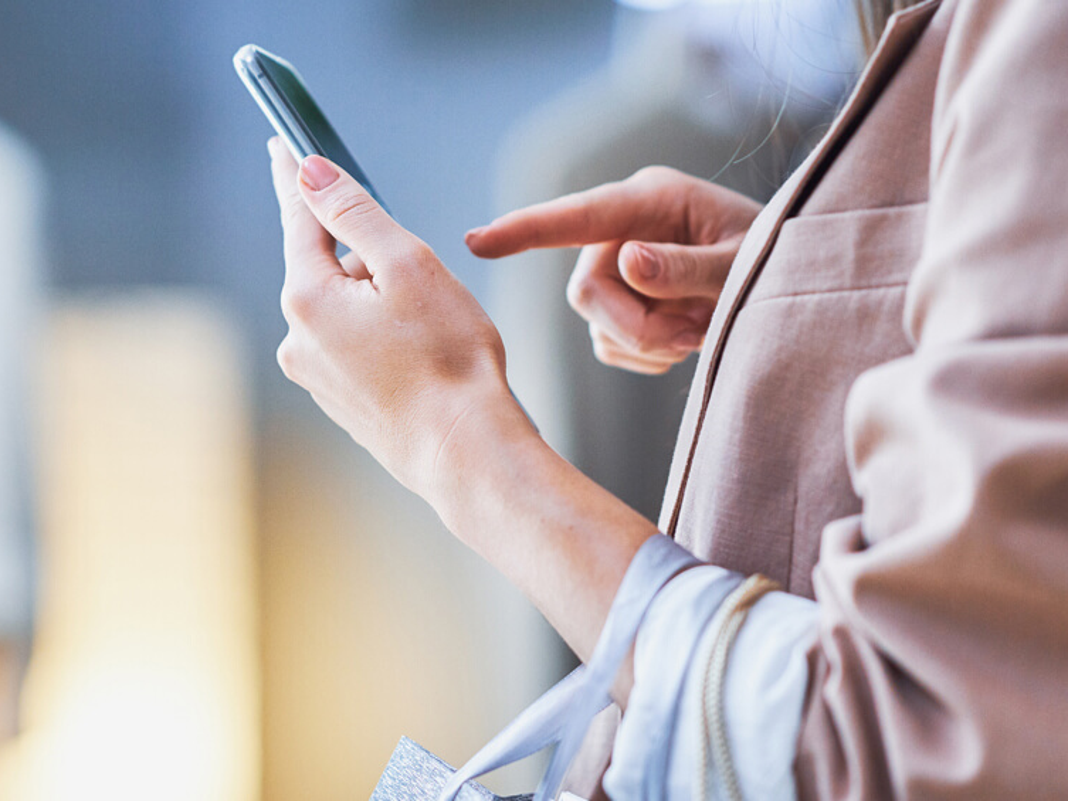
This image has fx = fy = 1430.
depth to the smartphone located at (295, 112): 64.8 cm.
